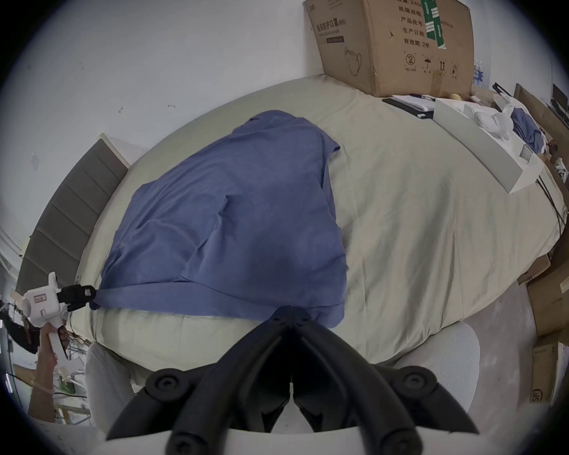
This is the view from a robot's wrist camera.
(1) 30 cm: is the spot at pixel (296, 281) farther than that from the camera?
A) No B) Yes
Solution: A
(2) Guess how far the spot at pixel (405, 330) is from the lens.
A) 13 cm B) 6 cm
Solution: A
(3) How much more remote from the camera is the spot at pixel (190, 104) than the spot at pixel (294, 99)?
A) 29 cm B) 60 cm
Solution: A
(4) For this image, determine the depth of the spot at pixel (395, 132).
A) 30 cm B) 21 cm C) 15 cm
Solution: A
